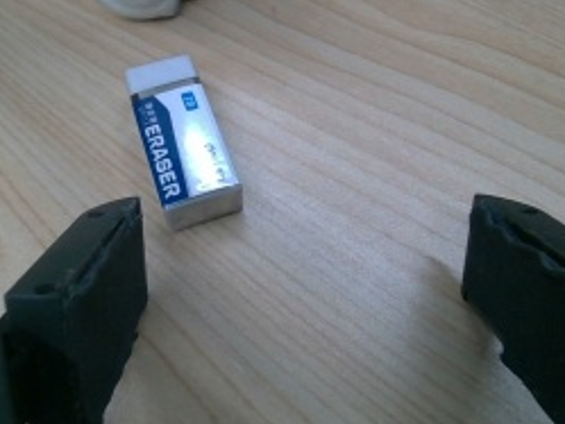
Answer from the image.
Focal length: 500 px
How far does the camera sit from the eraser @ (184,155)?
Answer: About 10.5 centimeters
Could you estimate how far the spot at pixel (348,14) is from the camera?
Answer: About 14.7 centimeters
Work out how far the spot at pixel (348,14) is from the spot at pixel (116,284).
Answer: About 11.1 centimeters
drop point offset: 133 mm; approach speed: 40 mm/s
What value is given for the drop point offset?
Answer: 133 mm
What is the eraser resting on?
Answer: The eraser is resting on a light wooden surface with visible grain.
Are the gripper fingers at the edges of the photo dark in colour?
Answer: Yes, the gripper fingers are dark.
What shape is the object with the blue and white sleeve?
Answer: It is a rectangular block.
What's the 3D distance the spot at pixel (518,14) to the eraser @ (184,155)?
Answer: About 11.3 centimeters
